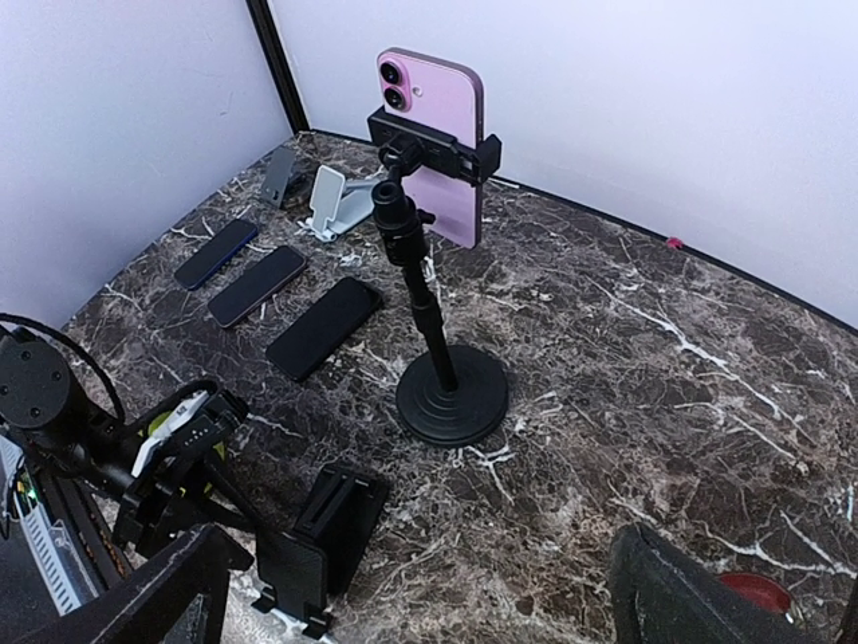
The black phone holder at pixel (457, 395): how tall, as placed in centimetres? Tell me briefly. The black phone holder at pixel (457, 395) stands 27.4 cm high.
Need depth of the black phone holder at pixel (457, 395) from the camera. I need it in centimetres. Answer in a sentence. In this image, the depth of the black phone holder at pixel (457, 395) is roughly 43.7 cm.
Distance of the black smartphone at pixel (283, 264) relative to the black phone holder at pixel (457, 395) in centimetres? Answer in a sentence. The distance of the black phone holder at pixel (457, 395) from the black smartphone at pixel (283, 264) is about 32.4 cm.
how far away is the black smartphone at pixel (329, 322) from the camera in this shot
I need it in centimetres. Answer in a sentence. From the viewpoint of this photo, the black smartphone at pixel (329, 322) is 53.9 cm away.
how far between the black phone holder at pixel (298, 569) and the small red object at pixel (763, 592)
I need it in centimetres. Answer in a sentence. The actual distance between the black phone holder at pixel (298, 569) and the small red object at pixel (763, 592) is close to 38.7 cm.
